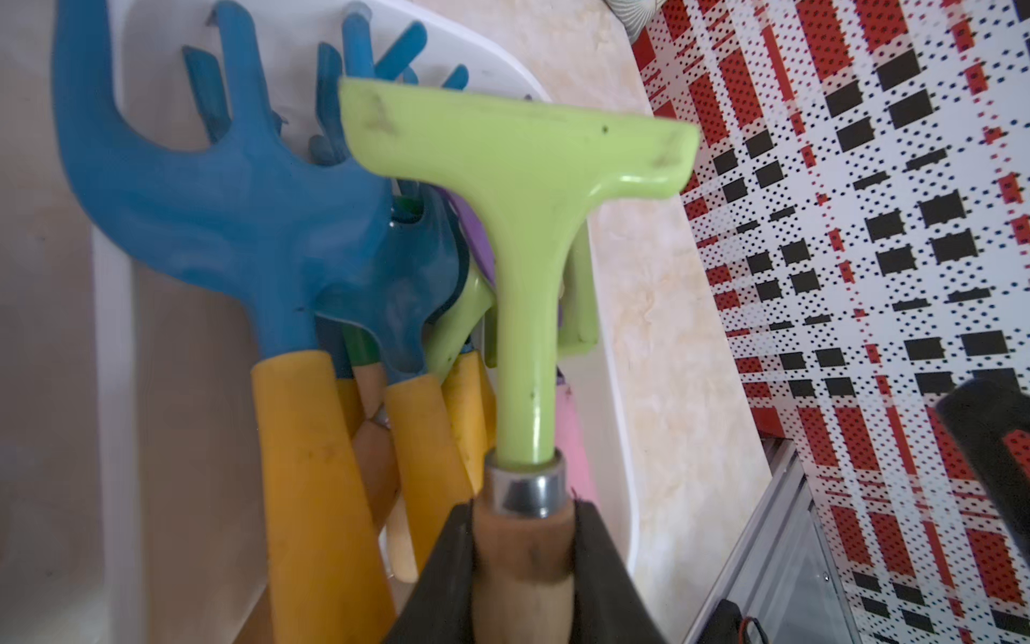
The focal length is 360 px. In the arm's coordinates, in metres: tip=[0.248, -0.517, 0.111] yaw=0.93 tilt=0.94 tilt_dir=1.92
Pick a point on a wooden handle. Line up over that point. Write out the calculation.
Wooden handle: at (327, 575)
Where the gripper would land: (397, 480)
Gap right in the picture ≈ -0.043 m
Gap up in the picture ≈ -0.006 m
Picture right, in the arm's axes = (cos(yaw), sin(yaw)) = (cos(0.93), sin(0.93)) = (0.598, 0.802)
Picture up, in the arm's axes = (-sin(yaw), cos(yaw)) = (-0.802, 0.598)
Move = gap right × picture right + gap up × picture up = -0.043 × (0.598, 0.802) + (-0.006) × (-0.802, 0.598) = (-0.021, -0.038) m
Target = tip + move = (0.248, -0.517) + (-0.021, -0.038) = (0.227, -0.555) m
Length of the move = √((-0.021)² + (-0.038)²) = 0.043 m
Lined up before the move (within 0.02 m)? 0.043 ≥ 0.02, so no
